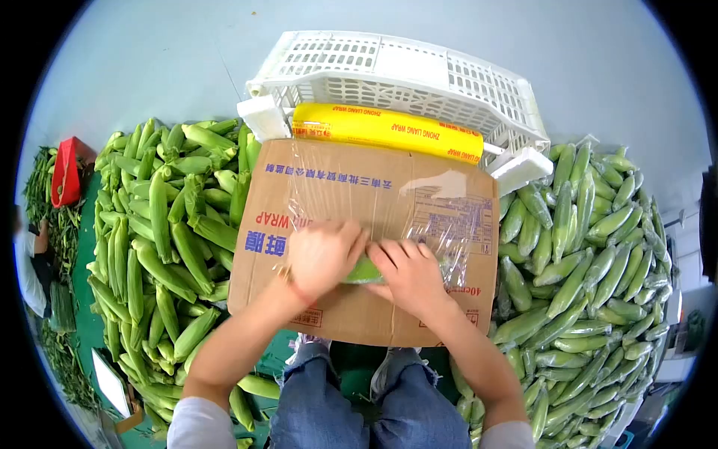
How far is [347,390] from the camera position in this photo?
0.56 m

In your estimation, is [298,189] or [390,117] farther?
[390,117]

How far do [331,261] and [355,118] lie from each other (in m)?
0.32

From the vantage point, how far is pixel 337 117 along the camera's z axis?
442 mm

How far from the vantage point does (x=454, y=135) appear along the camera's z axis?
0.44 metres

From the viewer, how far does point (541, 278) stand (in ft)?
1.62

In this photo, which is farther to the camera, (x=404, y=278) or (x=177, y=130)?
(x=177, y=130)

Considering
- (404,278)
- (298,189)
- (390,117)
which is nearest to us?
(404,278)

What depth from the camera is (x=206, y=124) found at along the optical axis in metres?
0.61

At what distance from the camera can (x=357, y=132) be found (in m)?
0.45

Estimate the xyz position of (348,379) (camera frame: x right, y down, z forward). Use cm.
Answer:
(-5.5, 46.3, 57.5)

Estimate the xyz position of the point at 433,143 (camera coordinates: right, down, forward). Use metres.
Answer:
(0.137, -0.167, 0.445)

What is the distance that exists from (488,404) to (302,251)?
1.189ft

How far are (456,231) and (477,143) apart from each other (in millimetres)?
210

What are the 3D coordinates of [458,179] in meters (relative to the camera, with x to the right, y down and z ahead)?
(0.179, -0.089, 0.421)

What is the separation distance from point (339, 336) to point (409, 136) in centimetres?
39.6

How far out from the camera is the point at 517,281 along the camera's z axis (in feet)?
1.68

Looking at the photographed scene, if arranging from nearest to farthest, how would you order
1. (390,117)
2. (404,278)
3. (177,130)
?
(404,278) < (390,117) < (177,130)

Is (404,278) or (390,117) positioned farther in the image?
(390,117)

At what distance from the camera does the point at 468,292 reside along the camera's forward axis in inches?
14.93

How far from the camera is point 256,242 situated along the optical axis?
0.36 meters

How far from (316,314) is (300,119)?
385mm

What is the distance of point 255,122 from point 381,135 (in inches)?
9.82
